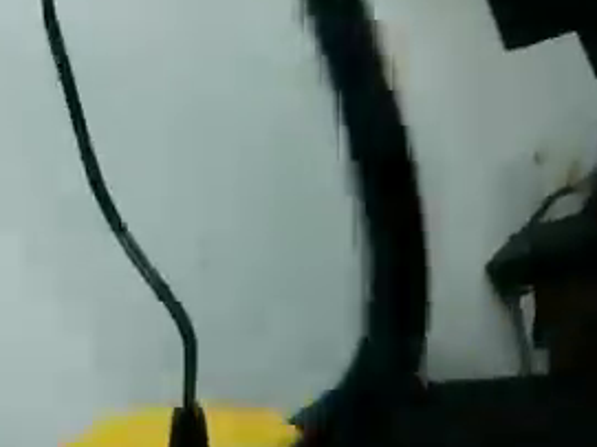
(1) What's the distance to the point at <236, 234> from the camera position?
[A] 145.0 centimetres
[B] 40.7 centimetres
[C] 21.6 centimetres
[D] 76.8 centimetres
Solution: D
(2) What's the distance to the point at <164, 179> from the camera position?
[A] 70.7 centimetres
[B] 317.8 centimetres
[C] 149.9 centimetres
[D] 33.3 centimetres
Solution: A
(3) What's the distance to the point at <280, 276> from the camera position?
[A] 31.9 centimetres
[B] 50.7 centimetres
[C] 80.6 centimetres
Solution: C
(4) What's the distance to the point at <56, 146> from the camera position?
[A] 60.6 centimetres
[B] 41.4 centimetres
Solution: A
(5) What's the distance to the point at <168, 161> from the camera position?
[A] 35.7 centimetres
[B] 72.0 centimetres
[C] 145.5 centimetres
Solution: B
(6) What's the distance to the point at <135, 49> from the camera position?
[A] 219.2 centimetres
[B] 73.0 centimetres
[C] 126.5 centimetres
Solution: B
